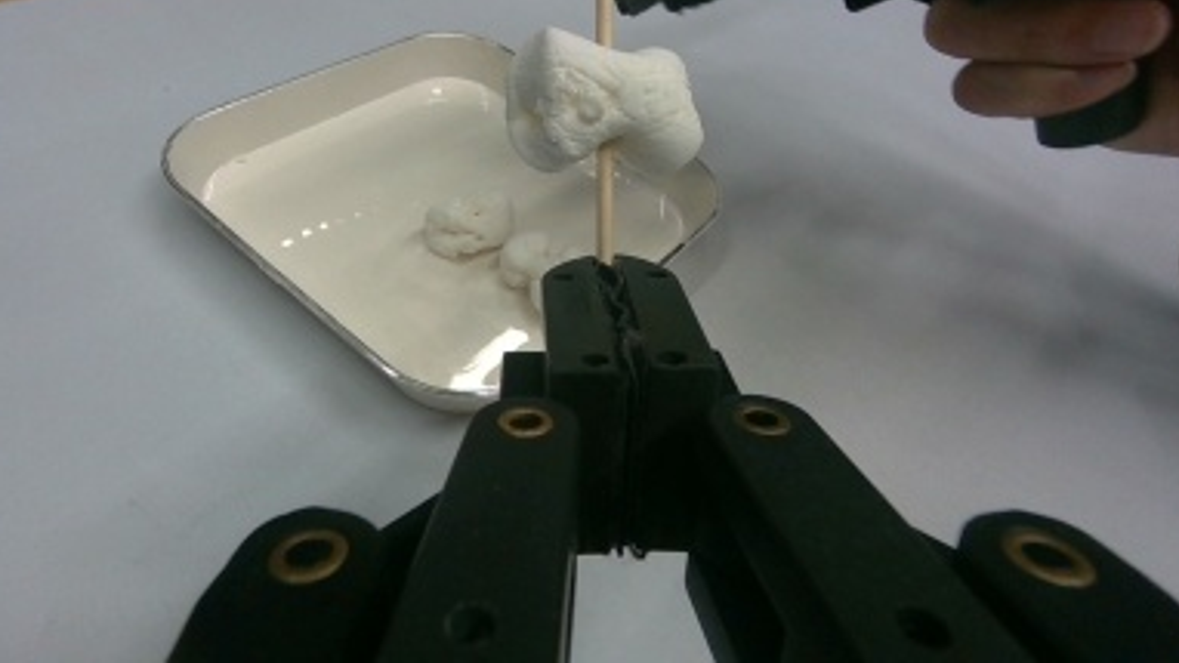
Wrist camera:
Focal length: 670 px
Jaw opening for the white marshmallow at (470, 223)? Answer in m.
0.017 metres
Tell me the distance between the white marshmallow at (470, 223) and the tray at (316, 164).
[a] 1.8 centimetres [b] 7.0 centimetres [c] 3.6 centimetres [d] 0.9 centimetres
b
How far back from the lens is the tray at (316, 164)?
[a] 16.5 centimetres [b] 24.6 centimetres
b
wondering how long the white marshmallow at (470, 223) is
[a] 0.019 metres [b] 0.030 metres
b
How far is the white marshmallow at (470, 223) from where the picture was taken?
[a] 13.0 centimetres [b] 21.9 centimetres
b
